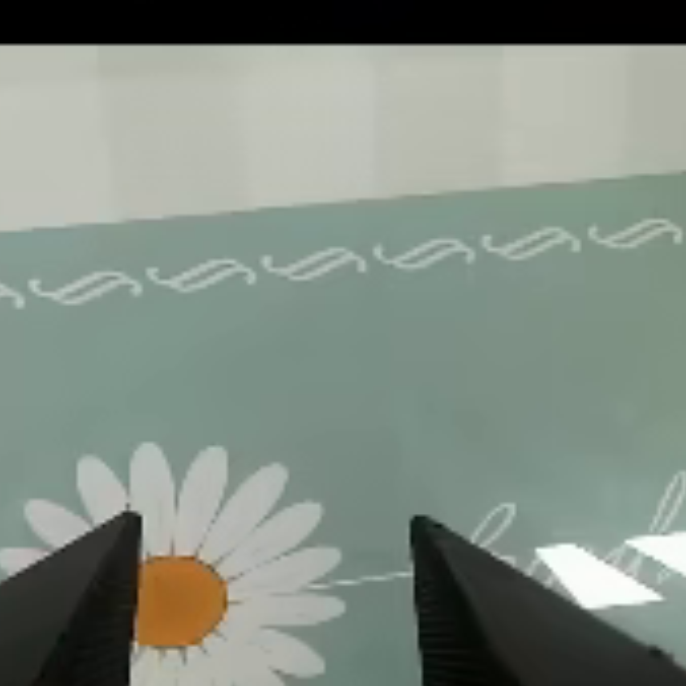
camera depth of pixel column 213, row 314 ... 30.6 centimeters
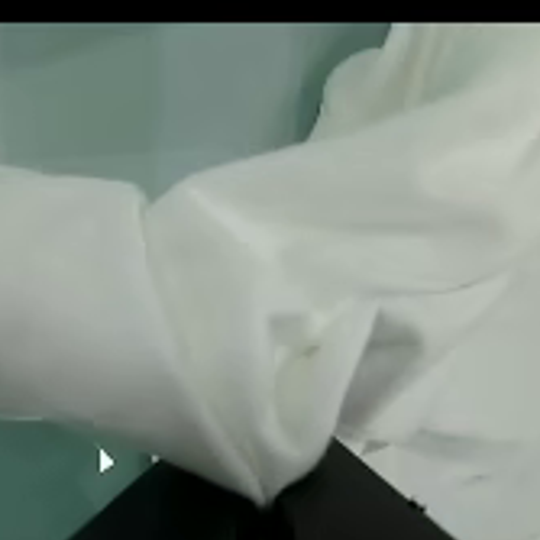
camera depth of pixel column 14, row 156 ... 18.9 centimeters
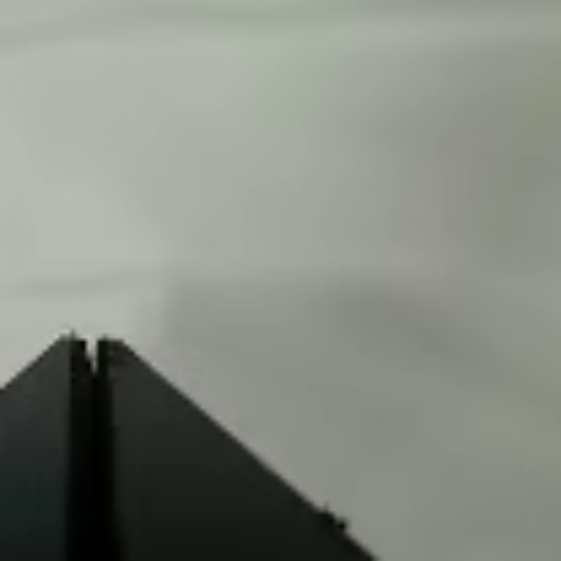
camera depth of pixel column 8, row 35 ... 25.6 centimeters
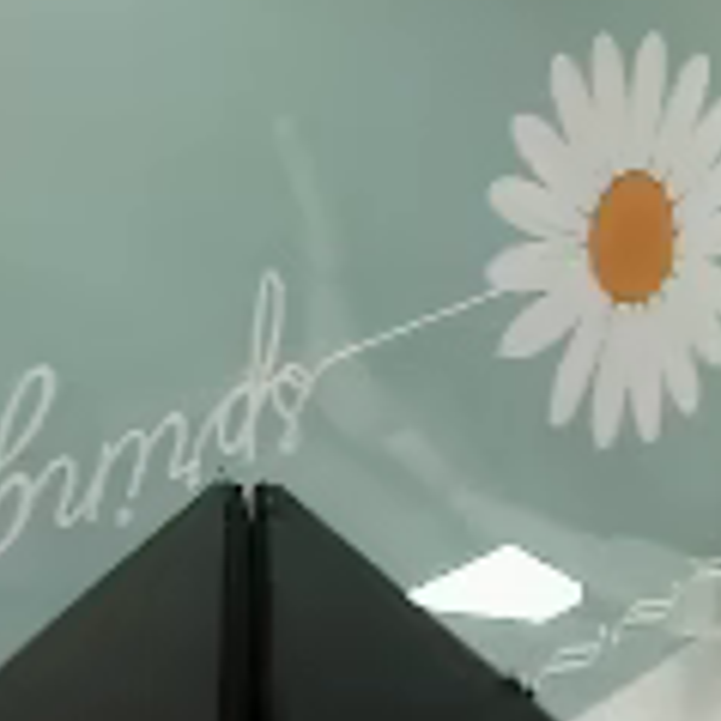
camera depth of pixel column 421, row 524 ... 38.8 centimeters
